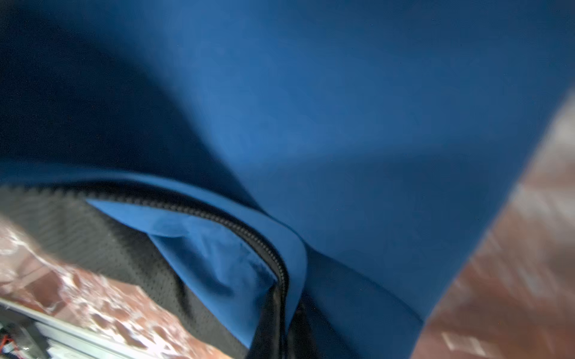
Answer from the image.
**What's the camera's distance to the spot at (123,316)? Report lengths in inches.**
6.9

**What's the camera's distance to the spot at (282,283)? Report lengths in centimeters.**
8.5

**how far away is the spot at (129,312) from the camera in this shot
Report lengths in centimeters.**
16.8

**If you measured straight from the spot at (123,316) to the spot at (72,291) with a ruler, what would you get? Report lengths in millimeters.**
66

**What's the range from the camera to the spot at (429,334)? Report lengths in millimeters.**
84

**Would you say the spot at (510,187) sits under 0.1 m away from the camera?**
Yes

